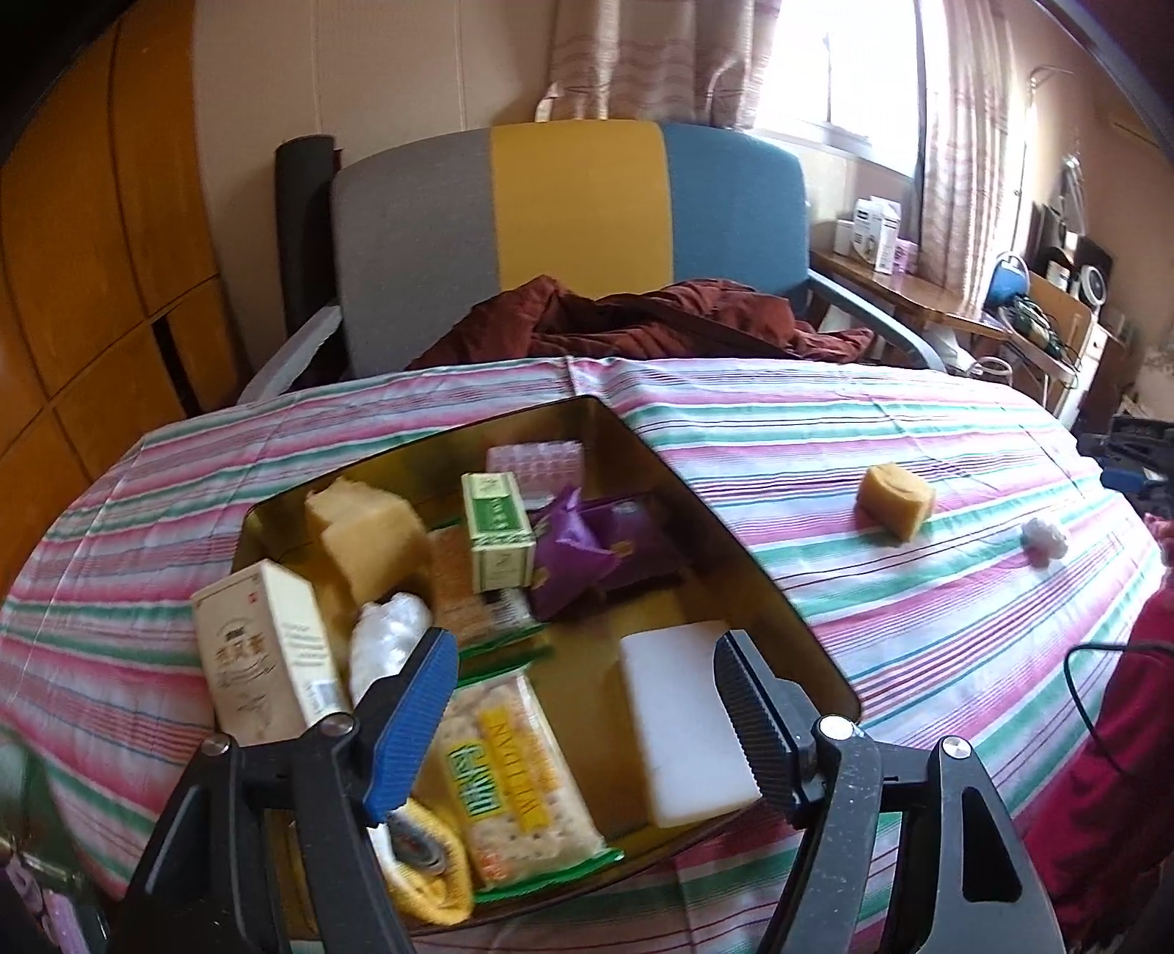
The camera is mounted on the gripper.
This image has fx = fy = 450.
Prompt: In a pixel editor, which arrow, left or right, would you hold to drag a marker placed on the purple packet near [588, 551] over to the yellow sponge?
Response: right

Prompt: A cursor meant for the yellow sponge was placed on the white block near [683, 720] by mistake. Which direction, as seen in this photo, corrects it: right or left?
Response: right

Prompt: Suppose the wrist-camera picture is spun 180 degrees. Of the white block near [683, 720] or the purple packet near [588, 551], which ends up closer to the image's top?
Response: the white block

